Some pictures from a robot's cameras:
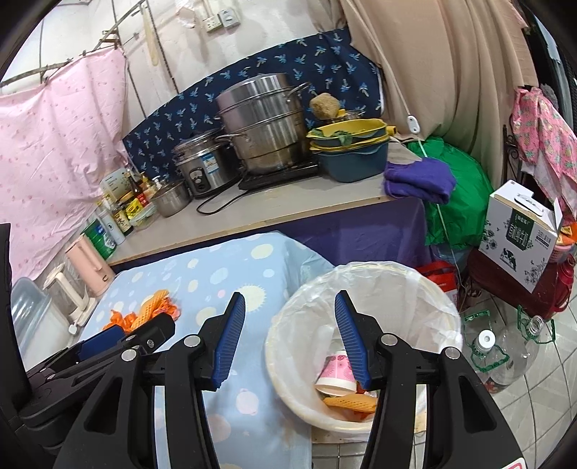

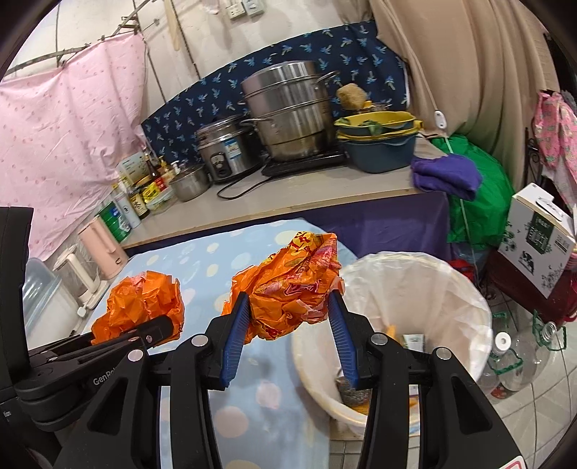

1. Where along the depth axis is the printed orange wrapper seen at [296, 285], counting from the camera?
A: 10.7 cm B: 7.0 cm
A: 10.7 cm
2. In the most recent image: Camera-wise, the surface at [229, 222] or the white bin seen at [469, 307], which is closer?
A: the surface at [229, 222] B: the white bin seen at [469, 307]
B: the white bin seen at [469, 307]
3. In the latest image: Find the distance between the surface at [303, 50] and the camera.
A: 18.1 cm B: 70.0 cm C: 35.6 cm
B: 70.0 cm
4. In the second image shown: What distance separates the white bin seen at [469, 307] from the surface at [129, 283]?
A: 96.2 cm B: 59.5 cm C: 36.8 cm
C: 36.8 cm
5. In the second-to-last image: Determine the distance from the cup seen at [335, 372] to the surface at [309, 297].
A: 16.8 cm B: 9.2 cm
A: 16.8 cm
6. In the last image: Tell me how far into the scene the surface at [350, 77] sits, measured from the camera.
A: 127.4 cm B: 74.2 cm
B: 74.2 cm
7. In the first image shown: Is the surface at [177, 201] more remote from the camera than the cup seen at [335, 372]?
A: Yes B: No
A: Yes
